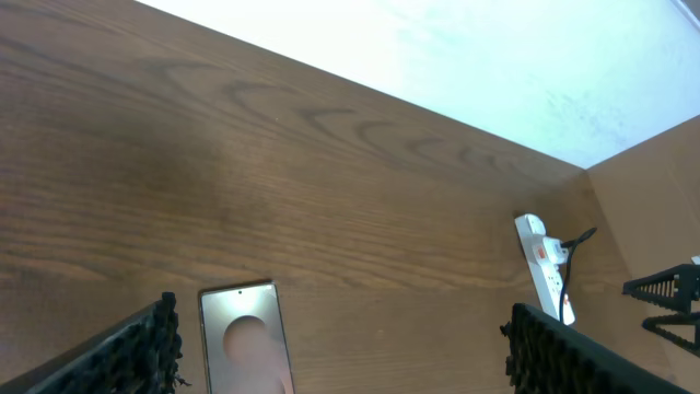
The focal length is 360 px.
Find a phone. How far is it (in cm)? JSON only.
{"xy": [246, 357], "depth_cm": 34.0}
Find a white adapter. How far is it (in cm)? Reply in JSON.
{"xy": [545, 253], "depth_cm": 63.1}
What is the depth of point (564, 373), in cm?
7.5
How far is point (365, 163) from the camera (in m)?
0.550
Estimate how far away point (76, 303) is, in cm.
29.4
